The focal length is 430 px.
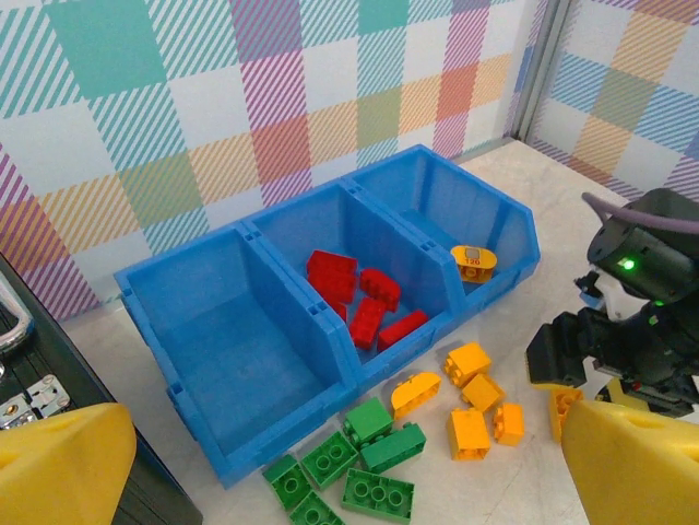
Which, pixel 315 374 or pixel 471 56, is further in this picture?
pixel 471 56

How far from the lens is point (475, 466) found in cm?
42.9

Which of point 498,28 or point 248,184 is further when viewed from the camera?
point 498,28

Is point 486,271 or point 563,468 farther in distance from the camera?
point 486,271

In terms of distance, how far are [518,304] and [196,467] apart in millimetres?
438

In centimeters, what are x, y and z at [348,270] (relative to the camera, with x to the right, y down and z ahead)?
(0.8, 0.9, 58.9)

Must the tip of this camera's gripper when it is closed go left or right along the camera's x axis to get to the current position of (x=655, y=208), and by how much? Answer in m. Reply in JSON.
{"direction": "right", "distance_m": 0.217}

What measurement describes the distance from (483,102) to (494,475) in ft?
2.190

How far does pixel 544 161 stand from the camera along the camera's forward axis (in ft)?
2.724

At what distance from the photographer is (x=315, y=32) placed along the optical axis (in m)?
0.546

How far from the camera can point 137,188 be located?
532mm

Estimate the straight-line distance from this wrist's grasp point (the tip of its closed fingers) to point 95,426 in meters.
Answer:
0.049

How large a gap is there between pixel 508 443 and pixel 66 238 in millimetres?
556

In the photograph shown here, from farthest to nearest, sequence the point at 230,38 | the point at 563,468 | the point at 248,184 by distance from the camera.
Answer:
the point at 248,184
the point at 230,38
the point at 563,468

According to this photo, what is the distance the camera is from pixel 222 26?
1.572ft

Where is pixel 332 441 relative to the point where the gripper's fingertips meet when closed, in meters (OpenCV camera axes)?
(-0.012, 0.145, 0.342)

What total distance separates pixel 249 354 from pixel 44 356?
0.867 feet

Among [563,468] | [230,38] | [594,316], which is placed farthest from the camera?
[230,38]

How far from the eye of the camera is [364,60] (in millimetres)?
615

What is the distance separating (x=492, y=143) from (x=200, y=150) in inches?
24.48

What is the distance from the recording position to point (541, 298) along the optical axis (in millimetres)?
585

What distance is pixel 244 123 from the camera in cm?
56.4

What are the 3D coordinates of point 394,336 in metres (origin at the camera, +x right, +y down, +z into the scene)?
(0.060, 0.084, 0.499)

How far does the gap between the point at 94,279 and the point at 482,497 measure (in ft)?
1.747

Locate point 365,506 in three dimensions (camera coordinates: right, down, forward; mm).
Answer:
(20, 225, 394)

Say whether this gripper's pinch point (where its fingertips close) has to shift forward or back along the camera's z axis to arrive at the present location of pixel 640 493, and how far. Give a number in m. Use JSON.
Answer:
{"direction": "back", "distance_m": 0.022}

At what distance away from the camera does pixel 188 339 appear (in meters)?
0.531
